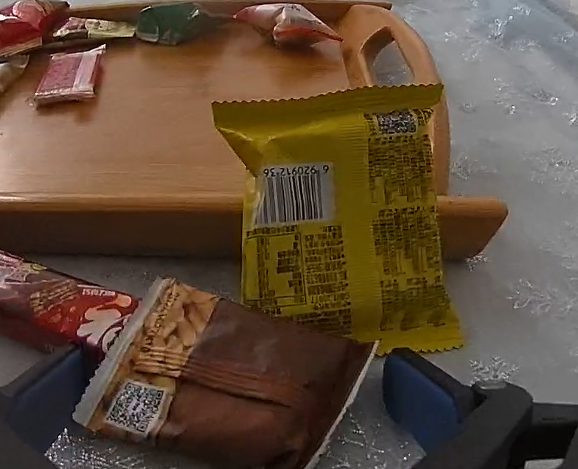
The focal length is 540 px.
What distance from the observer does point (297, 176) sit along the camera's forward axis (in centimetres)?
16.6

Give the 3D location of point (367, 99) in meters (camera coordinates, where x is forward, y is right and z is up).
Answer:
(0.166, 0.025, 0.042)

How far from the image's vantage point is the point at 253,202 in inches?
6.67

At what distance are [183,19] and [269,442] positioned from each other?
28.5cm

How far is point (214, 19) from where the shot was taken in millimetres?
349

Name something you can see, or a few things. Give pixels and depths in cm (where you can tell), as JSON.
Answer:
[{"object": "yellow packet", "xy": [341, 218], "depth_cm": 16.7}, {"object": "dark red chocolate bar", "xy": [39, 302], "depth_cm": 14.6}, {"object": "brown snack bag", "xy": [223, 380], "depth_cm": 13.8}, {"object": "wooden tray", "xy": [98, 188]}]

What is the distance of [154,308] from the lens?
152 mm

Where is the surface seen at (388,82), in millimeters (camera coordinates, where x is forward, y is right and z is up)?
(281, 53, 80)

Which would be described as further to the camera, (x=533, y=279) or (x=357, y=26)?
(x=357, y=26)

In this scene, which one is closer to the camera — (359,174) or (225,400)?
(225,400)

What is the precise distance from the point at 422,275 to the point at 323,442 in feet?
0.202

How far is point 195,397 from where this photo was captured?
0.441 ft

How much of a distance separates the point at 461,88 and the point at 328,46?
8.9 centimetres

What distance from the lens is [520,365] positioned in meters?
0.158

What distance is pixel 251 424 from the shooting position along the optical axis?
0.427 ft

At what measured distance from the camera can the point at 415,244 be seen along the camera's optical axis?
0.546 ft

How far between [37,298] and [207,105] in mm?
154
